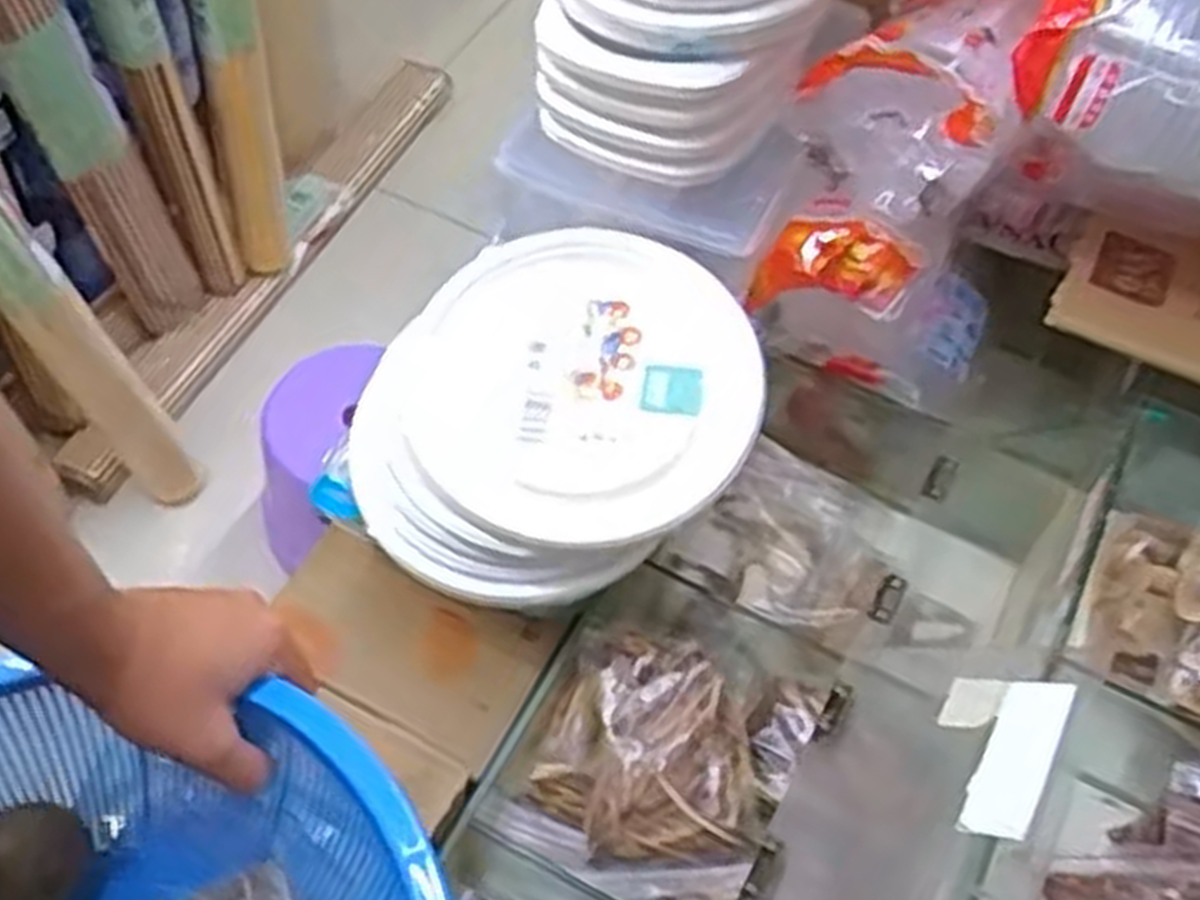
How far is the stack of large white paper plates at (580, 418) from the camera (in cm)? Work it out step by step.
Edge pixels: (349, 426), (763, 423)
Physical span ≈ 26.5 cm
Apparent span = √((763 − 349)² + (426 − 423)²) = 414 px
Focal length ≈ 1260 px
Depth = focal length × physical span / apparent span = 1260 × 26.5 / 414 = 80.7 cm
